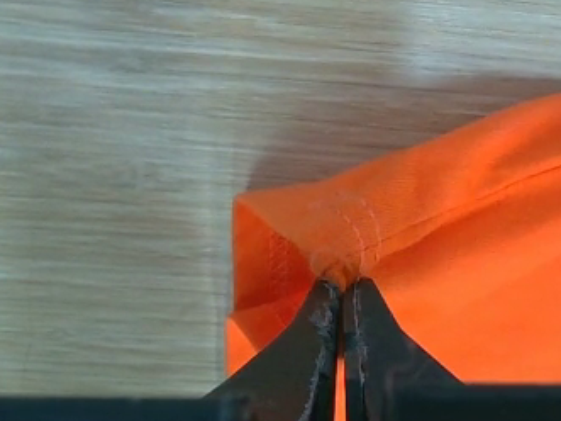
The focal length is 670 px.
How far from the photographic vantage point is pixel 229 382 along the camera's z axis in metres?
0.09

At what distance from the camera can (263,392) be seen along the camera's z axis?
83 mm

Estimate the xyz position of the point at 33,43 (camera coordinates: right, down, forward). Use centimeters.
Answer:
(-6.9, -4.7, 19.7)

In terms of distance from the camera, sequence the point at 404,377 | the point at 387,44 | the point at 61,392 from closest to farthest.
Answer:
the point at 404,377 → the point at 387,44 → the point at 61,392

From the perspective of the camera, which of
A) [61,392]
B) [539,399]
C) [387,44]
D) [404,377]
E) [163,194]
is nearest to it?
[539,399]

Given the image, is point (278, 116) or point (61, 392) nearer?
point (278, 116)

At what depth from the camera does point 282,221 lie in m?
0.20

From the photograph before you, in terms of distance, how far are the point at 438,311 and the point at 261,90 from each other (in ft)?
0.29

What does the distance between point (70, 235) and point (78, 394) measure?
2.32 inches

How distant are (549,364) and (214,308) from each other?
11.5 centimetres

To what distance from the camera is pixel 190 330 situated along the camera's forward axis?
22.5 cm

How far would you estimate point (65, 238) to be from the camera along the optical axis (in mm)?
217

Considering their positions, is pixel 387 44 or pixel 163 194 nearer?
pixel 387 44

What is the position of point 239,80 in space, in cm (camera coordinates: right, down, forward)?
(-1.1, -3.8, 19.6)

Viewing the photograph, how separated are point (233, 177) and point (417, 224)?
0.06 m

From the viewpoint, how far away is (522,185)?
0.19 m

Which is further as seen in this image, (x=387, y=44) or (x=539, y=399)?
(x=387, y=44)

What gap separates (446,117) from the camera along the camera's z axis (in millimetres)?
194

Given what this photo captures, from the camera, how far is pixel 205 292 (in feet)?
0.72

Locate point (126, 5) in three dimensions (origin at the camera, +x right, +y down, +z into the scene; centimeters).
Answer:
(-4.3, -5.7, 19.1)

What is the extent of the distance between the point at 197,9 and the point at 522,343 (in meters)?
0.15

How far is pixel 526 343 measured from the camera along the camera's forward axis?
21.6 cm
